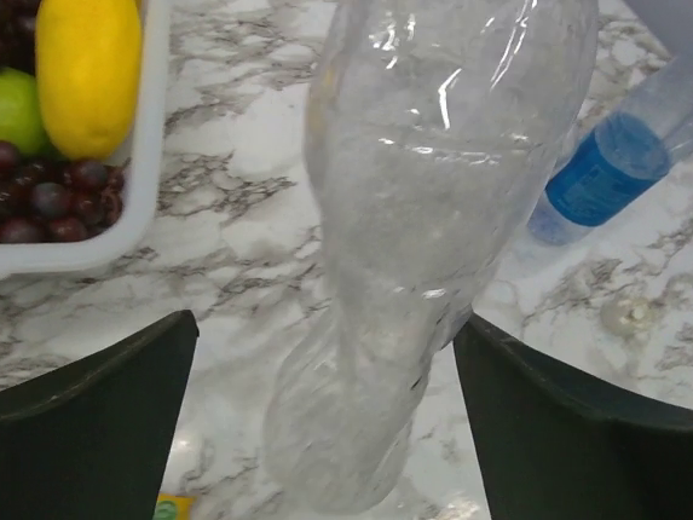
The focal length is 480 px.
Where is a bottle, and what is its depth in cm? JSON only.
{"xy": [676, 107], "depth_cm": 30.9}
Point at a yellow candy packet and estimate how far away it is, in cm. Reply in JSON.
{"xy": [172, 512], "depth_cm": 25.6}
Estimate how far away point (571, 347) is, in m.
0.385
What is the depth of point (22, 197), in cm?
25.6
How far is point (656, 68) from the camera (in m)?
0.586
